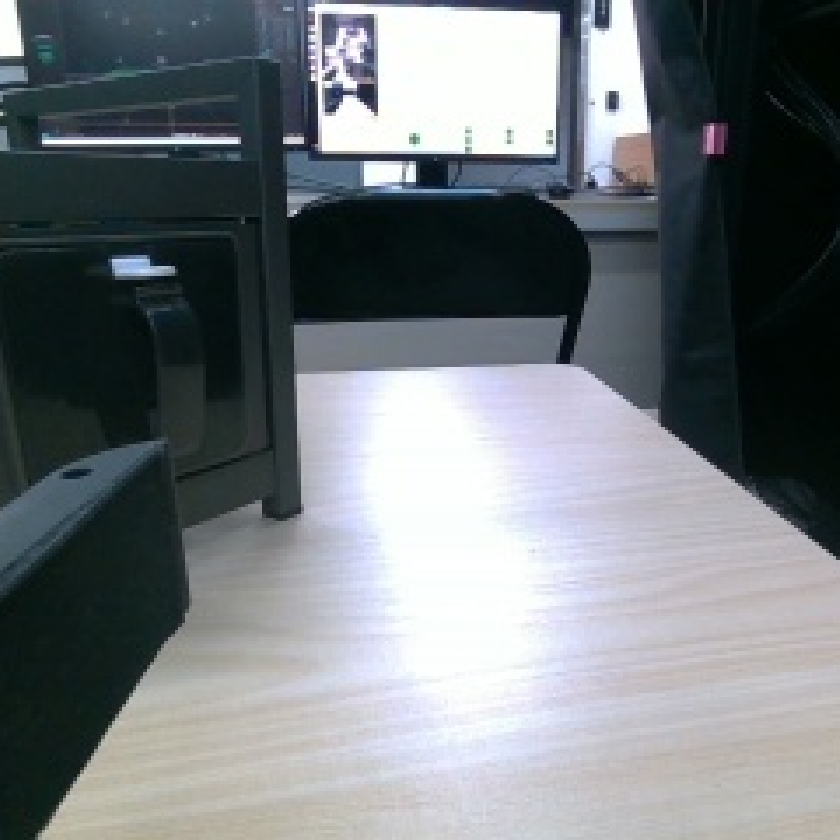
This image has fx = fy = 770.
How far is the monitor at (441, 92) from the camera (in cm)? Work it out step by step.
Real size ≈ 63.5 cm
Endpoints: (309, 92), (572, 92)
Size in the image = 572 - 309 = 263 px
Distance from the camera = focal length * real size / size in the image = 770 * 63.5 / 263 = 185.9 cm
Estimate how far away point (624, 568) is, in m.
0.31
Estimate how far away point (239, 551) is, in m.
0.33
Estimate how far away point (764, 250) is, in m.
1.38
